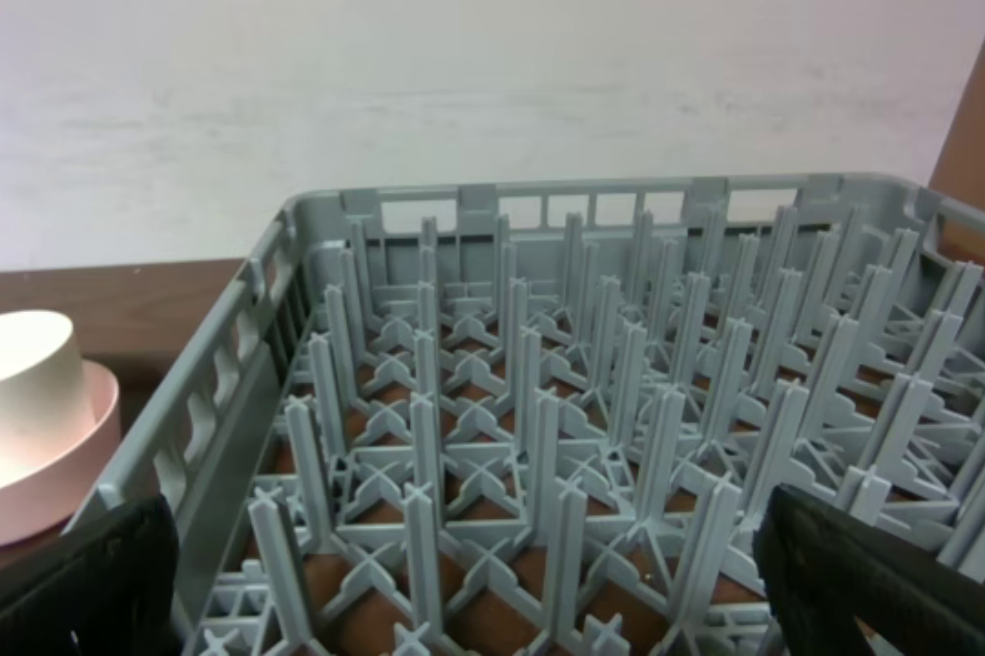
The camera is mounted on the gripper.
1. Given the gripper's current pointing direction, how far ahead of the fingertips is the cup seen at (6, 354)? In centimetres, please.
21.3 centimetres.
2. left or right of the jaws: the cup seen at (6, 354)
Left.
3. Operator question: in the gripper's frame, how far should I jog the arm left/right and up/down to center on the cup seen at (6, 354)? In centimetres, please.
Left 24.9 centimetres; down 7.7 centimetres.
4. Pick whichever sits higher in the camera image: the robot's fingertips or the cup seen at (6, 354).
The cup seen at (6, 354).
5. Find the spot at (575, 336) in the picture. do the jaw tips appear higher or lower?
Lower.
